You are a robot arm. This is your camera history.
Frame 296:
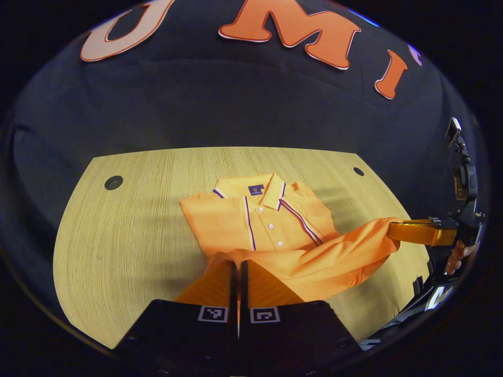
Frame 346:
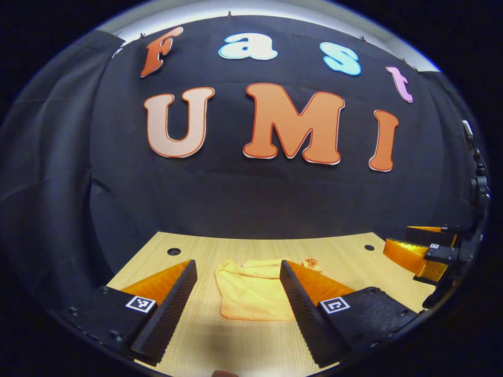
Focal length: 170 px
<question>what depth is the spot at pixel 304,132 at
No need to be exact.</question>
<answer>roughly 58 cm</answer>
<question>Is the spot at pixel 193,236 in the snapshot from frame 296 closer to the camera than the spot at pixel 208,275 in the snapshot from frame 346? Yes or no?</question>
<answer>yes</answer>
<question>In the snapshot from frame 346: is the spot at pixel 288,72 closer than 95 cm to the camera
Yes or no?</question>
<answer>yes</answer>
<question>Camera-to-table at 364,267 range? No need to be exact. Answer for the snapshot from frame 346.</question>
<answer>roughly 47 cm</answer>
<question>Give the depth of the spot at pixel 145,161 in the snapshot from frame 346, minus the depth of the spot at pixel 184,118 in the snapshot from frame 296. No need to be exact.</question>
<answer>18 cm</answer>
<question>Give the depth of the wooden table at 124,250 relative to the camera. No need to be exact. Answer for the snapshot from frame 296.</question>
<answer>roughly 23 cm</answer>
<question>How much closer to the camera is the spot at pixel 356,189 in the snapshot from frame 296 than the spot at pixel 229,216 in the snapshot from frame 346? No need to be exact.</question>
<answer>16 cm</answer>
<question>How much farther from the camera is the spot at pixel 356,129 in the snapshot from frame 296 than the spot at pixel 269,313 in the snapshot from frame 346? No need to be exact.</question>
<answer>26 cm</answer>
